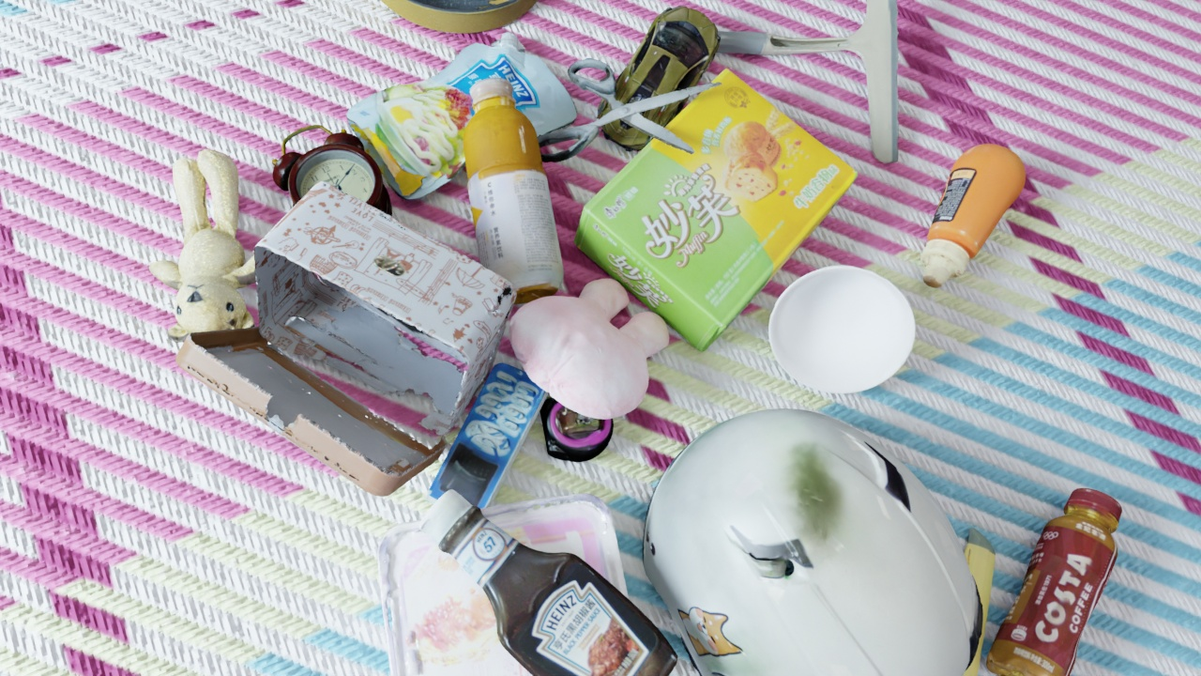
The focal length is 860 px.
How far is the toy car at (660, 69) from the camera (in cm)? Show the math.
Edges: (701, 12), (616, 143)
True size ≈ 14.7 cm
Size in pixels = sqrt((701 - 616)^2 + (143 - 12)^2) = 156 px
Depth = focal length * true size / size in pixels = 860 * 14.7 / 156 = 81.0 cm
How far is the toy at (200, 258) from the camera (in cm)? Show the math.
Edges: (182, 159), (214, 331)
True size ≈ 14.0 cm
Size in pixels = sqrt((214 - 182)^2 + (331 - 159)^2) = 175 px
Depth = focal length * true size / size in pixels = 860 * 14.0 / 175 = 68.8 cm
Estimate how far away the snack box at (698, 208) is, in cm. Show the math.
Edges: (791, 119), (635, 296)
True size ≈ 21.0 cm
Size in pixels = sqrt((791 - 635)^2 + (296 - 119)^2) = 236 px
Depth = focal length * true size / size in pixels = 860 * 21.0 / 236 = 76.5 cm
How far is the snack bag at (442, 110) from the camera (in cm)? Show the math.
Edges: (376, 163), (554, 75)
True size ≈ 18.0 cm
Size in pixels = sqrt((554 - 376)^2 + (163 - 75)^2) = 199 px
Depth = focal length * true size / size in pixels = 860 * 18.0 / 199 = 77.8 cm
